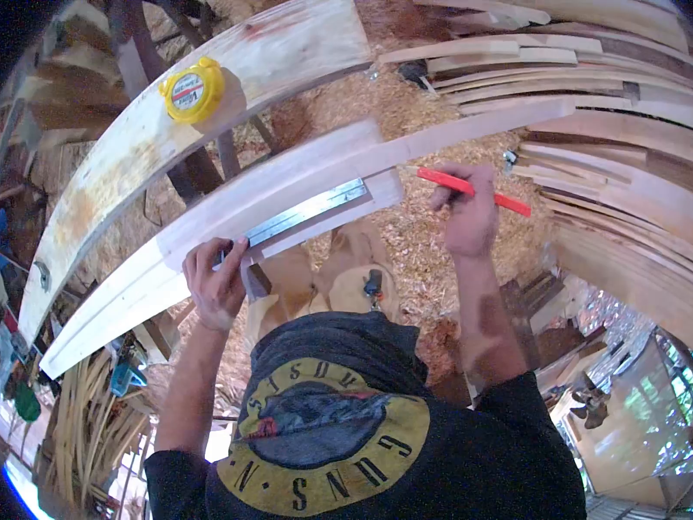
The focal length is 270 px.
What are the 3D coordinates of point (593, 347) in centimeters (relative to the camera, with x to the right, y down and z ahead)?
(152.5, 52.5, 104.8)

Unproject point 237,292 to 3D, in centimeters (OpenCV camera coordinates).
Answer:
(-16.9, 4.8, 38.7)

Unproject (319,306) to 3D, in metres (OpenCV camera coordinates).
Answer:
(-0.056, 0.095, 0.540)

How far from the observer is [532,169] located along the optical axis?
3.458 ft

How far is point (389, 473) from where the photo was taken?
163mm

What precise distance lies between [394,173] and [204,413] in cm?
45.7

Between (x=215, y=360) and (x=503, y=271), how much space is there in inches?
56.85

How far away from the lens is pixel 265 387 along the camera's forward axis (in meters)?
0.29

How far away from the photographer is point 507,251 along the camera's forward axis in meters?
1.27

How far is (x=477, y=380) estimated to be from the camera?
332mm

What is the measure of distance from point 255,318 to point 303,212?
0.33 m

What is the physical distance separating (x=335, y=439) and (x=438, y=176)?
0.982 feet

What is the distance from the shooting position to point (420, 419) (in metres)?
0.21

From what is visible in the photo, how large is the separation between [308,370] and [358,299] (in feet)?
0.86

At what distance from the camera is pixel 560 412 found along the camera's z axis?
215.8cm

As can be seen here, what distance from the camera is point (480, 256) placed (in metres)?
0.28

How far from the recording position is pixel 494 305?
30.9cm
